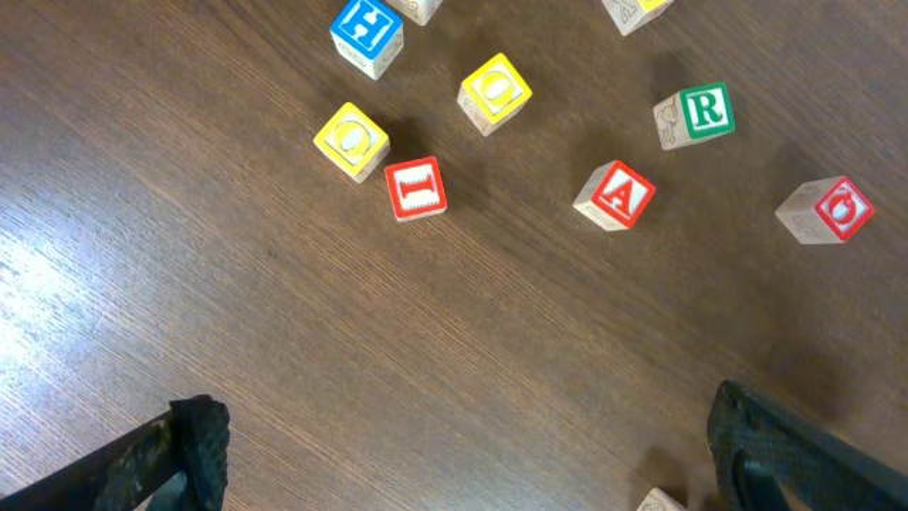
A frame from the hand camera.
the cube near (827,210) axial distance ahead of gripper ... 0.19 m.
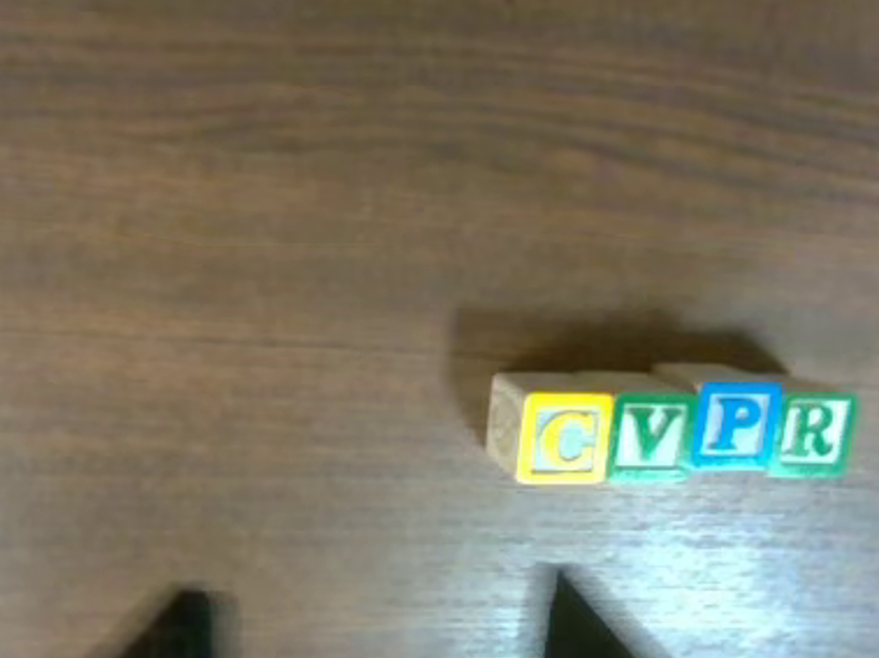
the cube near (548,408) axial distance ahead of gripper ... 0.14 m.
